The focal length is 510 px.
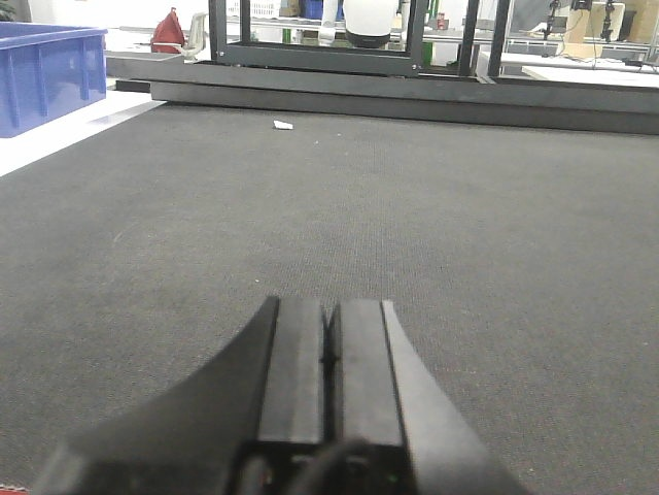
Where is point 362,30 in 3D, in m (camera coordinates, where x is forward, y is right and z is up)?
(2.525, 0.224, 0.961)

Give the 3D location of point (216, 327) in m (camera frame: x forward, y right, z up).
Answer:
(0.349, -0.069, -0.070)

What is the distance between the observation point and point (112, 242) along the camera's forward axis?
459 mm

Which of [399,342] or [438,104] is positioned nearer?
[399,342]

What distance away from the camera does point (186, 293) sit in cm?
38.7

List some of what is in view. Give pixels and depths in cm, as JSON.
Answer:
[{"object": "blue crate", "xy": [47, 76], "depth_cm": 96.0}]

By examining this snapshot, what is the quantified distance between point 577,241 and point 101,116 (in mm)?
912

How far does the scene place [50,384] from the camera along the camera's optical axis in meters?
0.293

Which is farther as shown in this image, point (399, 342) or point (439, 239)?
point (439, 239)

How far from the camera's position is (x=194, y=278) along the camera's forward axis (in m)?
0.407

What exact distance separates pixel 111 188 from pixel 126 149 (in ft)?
0.546

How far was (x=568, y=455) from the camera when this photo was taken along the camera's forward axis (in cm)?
26.6

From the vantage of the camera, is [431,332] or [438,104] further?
[438,104]

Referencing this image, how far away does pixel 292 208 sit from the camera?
1.815 ft

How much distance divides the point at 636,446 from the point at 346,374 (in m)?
0.266

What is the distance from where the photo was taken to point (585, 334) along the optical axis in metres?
0.367

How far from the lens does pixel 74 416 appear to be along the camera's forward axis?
0.893ft

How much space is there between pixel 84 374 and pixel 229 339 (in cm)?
8.7
